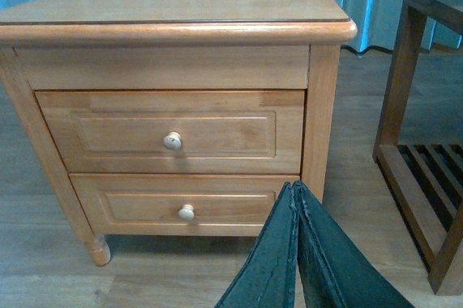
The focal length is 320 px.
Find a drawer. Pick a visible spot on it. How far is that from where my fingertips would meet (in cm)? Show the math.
Where the fingertips would meet: pixel (285, 189), depth: about 10.0 cm
Drawer: pixel (247, 131), depth: about 46.0 cm
Forward = object depth - fingertip depth = 46.0 - 10.0 = 36.0 cm
Right of the fingertips: about -2.5 cm
Down from the fingertips: about -0.2 cm
Total distance = sqrt(forward^2 + right^2 + down^2) = sqrt(36.0^2 + (-2.5)^2 + (-0.2)^2) = 36.1 cm
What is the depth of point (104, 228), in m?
0.582
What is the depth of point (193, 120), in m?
0.454
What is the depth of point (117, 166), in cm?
50.1
